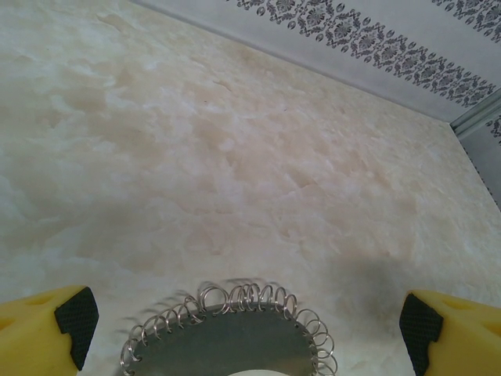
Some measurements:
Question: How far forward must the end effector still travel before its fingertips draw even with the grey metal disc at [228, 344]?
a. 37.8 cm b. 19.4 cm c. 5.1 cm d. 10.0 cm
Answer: d. 10.0 cm

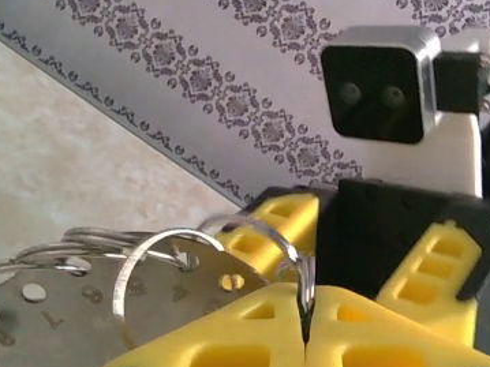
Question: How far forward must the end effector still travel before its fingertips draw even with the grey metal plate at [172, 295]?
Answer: 1.1 cm

